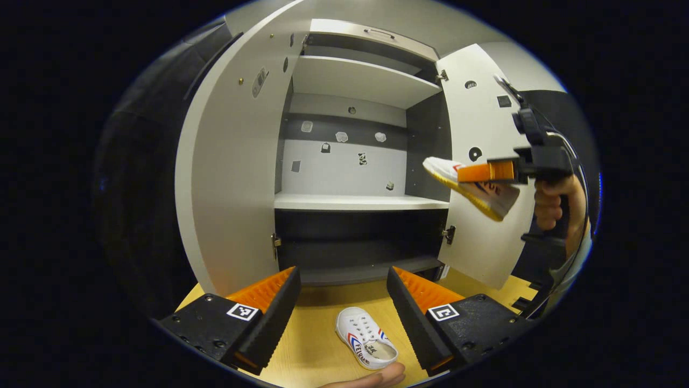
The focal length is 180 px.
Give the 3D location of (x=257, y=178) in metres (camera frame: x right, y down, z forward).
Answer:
(-0.119, -0.028, 0.213)

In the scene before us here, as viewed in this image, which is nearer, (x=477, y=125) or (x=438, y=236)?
(x=477, y=125)

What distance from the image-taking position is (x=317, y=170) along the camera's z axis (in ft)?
2.078

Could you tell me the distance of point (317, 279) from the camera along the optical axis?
346 mm

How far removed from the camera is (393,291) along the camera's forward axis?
12.4cm

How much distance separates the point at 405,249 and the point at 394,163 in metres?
0.395

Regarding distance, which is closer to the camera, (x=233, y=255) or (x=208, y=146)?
(x=208, y=146)

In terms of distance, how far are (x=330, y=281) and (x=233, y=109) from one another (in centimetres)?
39.1

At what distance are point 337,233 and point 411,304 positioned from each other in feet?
1.869

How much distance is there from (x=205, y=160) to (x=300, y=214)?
1.740ft

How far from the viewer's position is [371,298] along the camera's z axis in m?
0.421

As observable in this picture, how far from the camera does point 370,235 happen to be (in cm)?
66.4

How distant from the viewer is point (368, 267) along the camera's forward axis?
16.32 inches

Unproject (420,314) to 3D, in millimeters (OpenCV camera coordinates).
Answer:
(44, 78, 69)

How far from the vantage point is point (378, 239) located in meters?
0.628

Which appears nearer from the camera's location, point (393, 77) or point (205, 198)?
point (205, 198)

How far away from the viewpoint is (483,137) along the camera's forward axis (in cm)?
29.1

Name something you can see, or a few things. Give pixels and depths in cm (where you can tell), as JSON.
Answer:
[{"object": "shoe cabinet", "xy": [355, 156], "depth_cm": 65.3}, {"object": "wooden floor", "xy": [312, 345]}]
